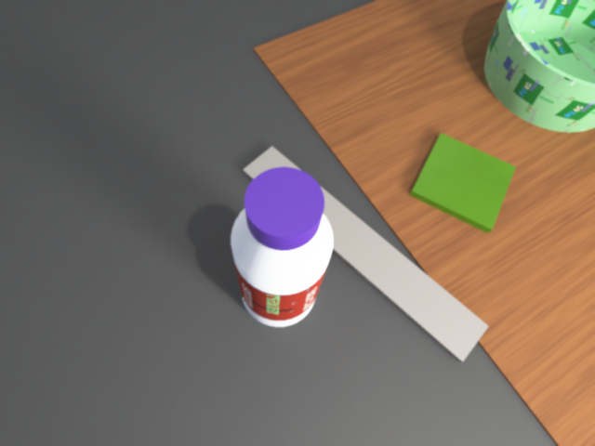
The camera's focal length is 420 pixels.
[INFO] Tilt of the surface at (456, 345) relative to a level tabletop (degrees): 0 degrees
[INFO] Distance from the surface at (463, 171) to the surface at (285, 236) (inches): 7.6 in
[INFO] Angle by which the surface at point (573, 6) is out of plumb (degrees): 7 degrees
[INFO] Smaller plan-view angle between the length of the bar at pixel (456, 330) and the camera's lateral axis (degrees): 43 degrees
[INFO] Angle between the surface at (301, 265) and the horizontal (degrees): 66 degrees
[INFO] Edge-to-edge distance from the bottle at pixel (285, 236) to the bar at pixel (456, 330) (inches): 0.7 in
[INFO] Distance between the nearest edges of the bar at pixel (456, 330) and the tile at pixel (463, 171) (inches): 1.6 in
